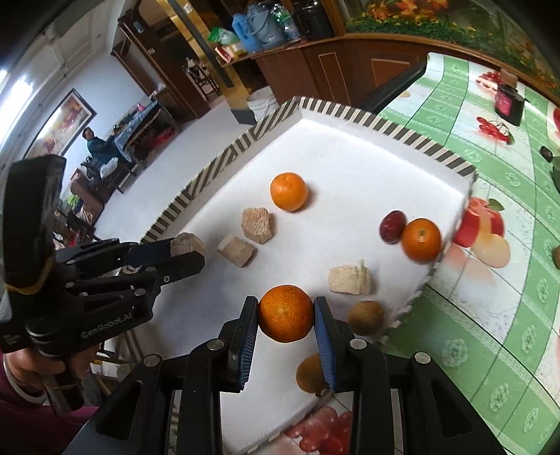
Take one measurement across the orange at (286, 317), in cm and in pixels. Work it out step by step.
True span: about 3.2 cm
Edges: (286, 284), (286, 343)
Span in the image = 343 - 284 = 59 px
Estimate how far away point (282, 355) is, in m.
0.146
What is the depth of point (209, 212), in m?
0.230
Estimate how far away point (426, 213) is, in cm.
15.3
